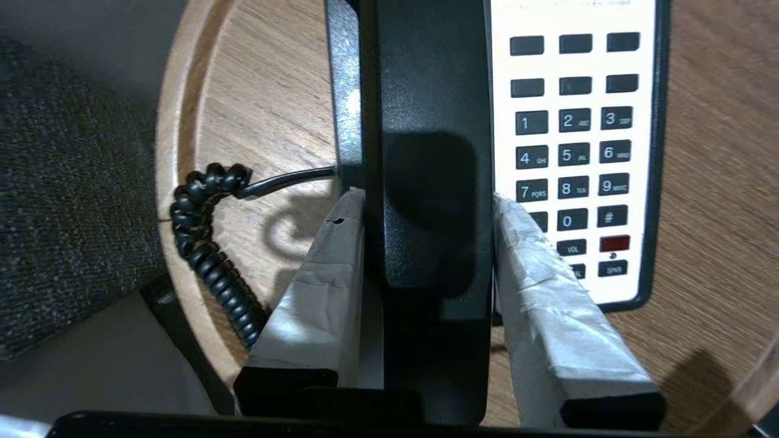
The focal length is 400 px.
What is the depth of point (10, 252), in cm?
26.4
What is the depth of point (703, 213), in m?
0.253
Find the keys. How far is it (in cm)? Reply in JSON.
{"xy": [572, 152], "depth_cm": 18.5}
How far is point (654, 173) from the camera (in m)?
0.191
